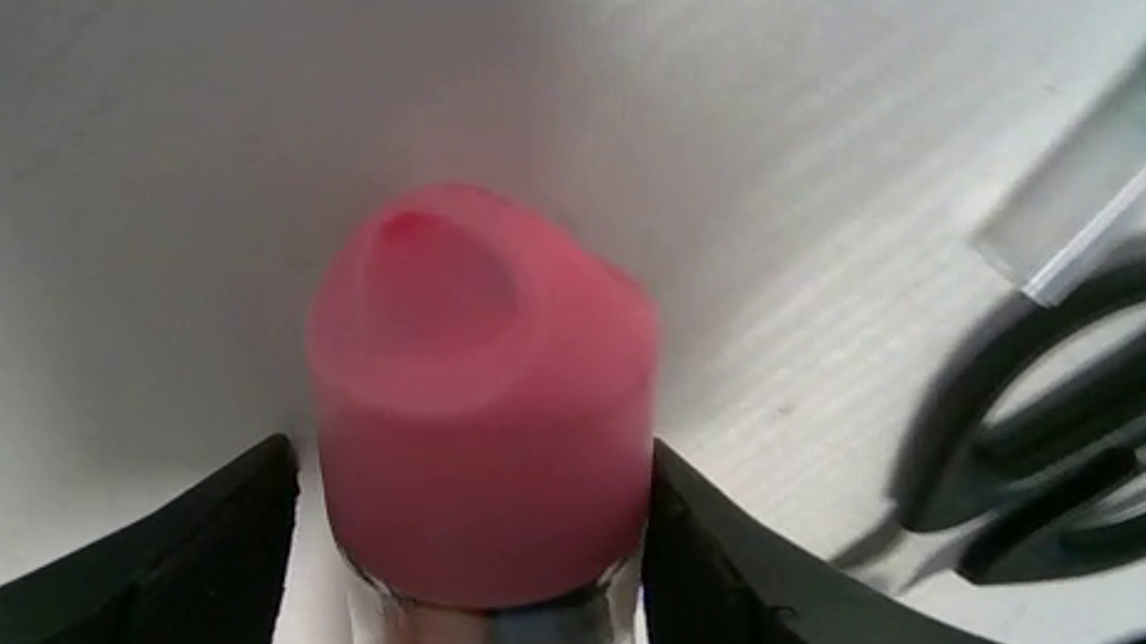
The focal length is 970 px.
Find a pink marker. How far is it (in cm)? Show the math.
Pixel: (483, 355)
Edge pixels: (345, 554), (637, 554)
Size in pixels = 637 − 345 = 292 px
True size ≈ 4.0 cm
Depth = focal length × true size / size in pixels = 970 × 4.0 / 292 = 13.3 cm
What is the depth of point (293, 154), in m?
0.124
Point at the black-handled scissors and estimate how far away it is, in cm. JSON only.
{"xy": [1001, 501], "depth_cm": 16.6}
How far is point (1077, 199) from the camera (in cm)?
13.9
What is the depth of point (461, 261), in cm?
12.4
